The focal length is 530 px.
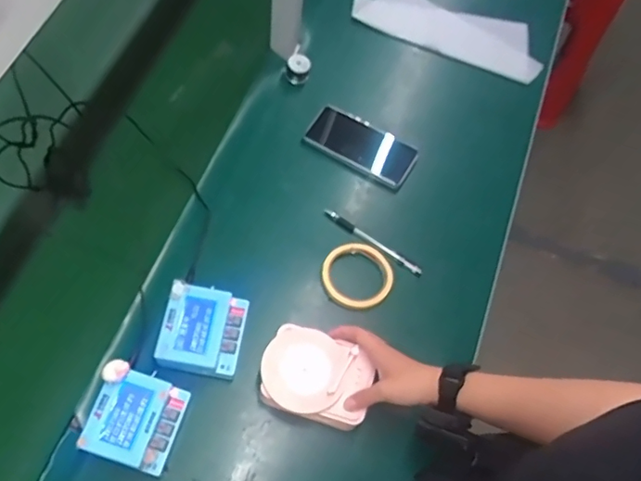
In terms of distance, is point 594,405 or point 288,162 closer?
point 594,405

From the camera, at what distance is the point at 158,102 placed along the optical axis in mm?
1049

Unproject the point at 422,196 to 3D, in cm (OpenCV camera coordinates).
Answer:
(14.7, -6.0, 82.6)

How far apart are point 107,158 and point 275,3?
35.0 cm

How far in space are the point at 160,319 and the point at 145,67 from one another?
57.2cm

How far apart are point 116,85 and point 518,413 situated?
0.908 metres

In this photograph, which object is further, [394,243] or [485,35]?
[485,35]

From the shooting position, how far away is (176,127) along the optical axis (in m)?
1.071

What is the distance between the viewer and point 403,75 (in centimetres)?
93.6

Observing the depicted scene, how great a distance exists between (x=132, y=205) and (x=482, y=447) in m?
0.563

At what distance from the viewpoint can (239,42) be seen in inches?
36.45

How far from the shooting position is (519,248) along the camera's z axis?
163.3 centimetres

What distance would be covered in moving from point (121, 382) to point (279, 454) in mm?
206

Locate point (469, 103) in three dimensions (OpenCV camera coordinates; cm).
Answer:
(23.3, -21.4, 91.6)

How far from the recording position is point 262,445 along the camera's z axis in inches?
23.98

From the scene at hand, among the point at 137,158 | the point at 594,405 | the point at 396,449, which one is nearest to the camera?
the point at 594,405

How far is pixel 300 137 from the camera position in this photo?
0.817 m

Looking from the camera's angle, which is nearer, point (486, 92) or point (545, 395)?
point (545, 395)

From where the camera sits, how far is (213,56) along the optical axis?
3.168ft

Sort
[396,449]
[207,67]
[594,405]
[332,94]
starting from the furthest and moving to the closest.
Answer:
[207,67], [332,94], [396,449], [594,405]

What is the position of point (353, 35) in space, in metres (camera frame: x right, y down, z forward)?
(0.050, -0.341, 0.958)

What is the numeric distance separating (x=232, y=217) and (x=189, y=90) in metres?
0.396

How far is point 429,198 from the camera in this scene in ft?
2.725
